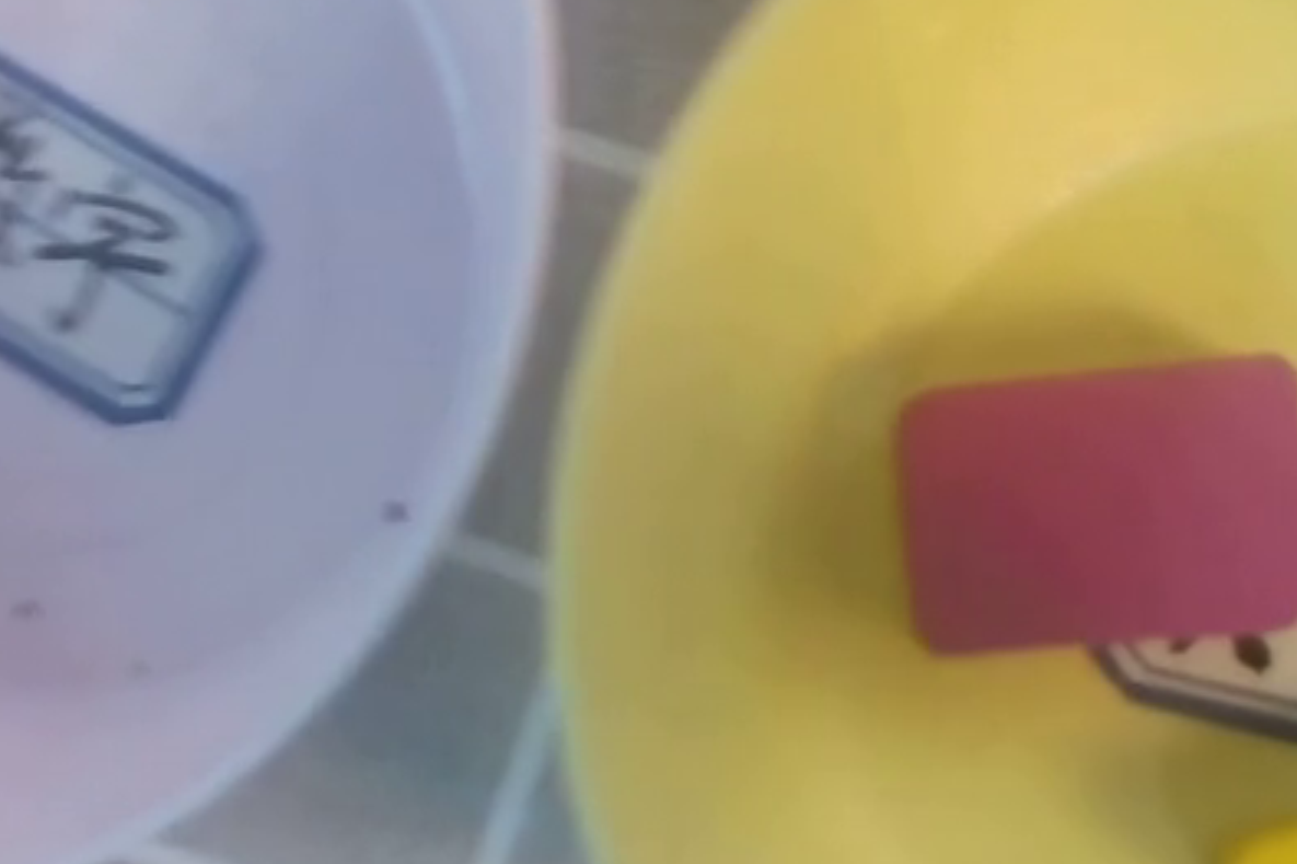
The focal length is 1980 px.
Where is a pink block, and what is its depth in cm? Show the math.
Pixel: (1085, 507)
Endpoints: (1096, 374), (1120, 639)
Size in the image = sqrt((1120 - 1096)**2 + (639 - 374)**2) = 266 px
Actual size ~ 2.2 cm
Distance = focal length * actual size / size in the image = 1980 * 2.2 / 266 = 16.4 cm
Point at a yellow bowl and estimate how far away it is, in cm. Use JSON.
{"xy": [1101, 103], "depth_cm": 16.7}
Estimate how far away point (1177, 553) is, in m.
0.165
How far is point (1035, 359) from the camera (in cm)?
17.7
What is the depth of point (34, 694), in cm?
19.2
